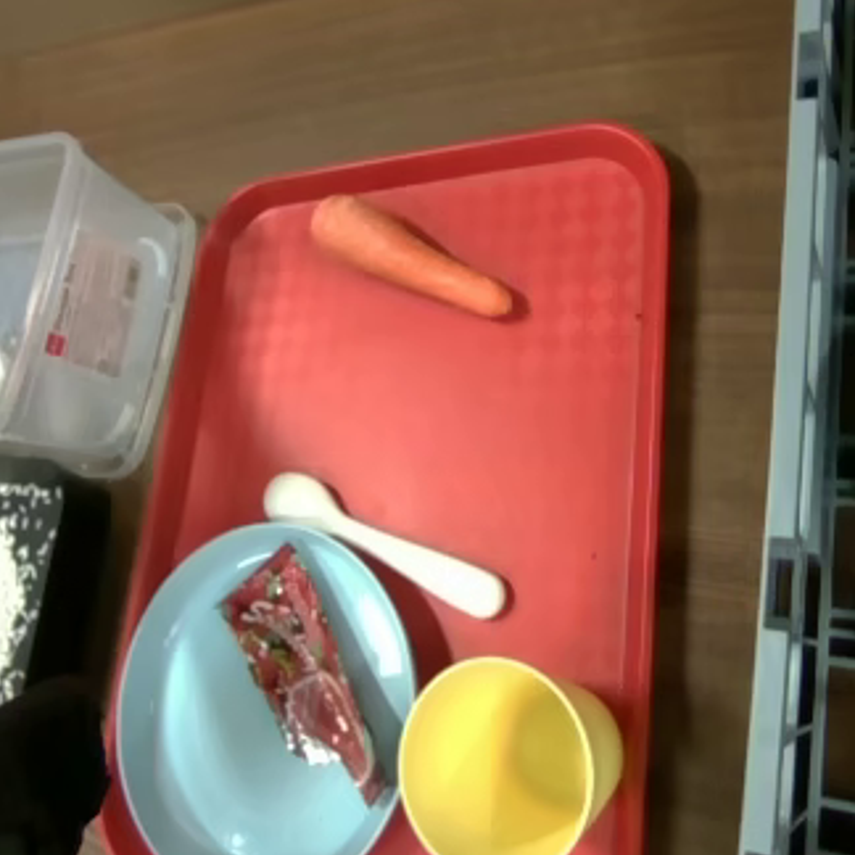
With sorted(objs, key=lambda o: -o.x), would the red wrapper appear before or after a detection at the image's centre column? after
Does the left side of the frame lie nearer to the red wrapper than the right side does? yes
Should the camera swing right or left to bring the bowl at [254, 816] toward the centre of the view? left
